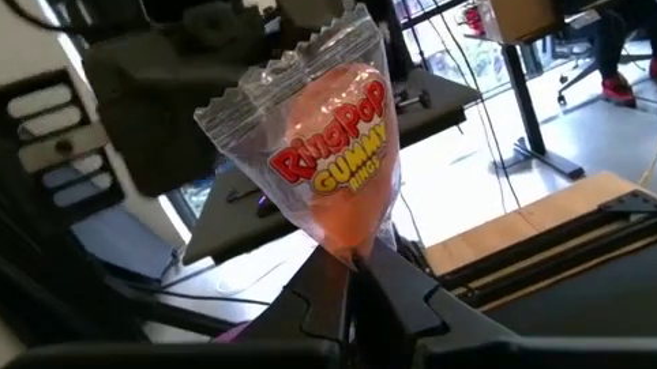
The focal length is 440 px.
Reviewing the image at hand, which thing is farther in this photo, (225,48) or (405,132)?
(405,132)

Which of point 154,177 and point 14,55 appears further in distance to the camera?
point 14,55

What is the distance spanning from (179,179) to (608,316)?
0.544 m

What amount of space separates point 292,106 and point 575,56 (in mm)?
3571

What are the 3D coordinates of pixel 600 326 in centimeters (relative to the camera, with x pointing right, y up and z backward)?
(31.0, -16.2, -51.5)

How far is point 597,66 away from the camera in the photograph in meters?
2.872

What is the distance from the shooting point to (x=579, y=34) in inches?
108.66

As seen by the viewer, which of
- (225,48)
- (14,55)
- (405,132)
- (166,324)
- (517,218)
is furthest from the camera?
(14,55)

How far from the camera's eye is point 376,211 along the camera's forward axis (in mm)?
94

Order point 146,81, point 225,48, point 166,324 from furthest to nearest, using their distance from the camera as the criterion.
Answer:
1. point 166,324
2. point 225,48
3. point 146,81

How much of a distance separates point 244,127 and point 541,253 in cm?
66.0

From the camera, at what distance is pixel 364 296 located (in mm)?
84

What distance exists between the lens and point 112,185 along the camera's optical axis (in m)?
0.182

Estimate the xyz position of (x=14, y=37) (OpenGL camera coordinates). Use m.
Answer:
(-2.118, 0.991, -2.832)

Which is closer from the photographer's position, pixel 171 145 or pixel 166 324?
pixel 171 145

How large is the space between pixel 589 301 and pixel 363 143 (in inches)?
22.70

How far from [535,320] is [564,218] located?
0.209 metres

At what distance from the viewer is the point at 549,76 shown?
11.061ft

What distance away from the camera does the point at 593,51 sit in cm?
284.8

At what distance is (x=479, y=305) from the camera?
0.615m

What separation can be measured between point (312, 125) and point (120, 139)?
100 mm

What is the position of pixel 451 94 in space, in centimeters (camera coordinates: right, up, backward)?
(28.5, 20.9, -102.9)

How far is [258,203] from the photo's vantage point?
1.151 meters
